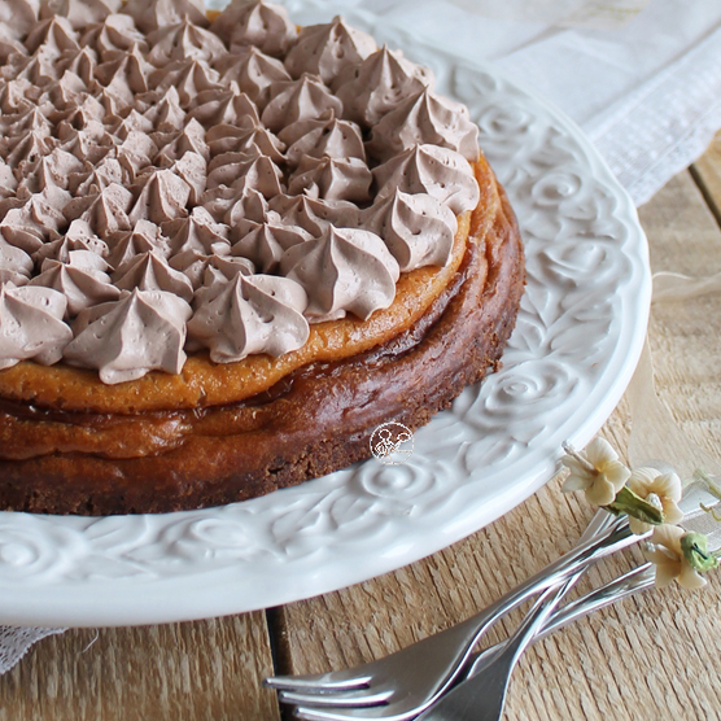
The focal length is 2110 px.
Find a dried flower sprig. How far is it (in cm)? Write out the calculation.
Position in the image: (645, 510)
Endpoints: (564, 448), (709, 572)
Size in the image = sqrt((709 - 564)^2 + (572 - 448)^2) = 191 px
Actual size ≈ 4.8 cm
Depth = focal length * actual size / size in the image = 2110 * 4.8 / 191 = 53.0 cm
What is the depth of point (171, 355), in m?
0.529
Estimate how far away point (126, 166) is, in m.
0.600
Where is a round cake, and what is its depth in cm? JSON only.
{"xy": [99, 252], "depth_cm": 56.1}
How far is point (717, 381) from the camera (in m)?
0.625
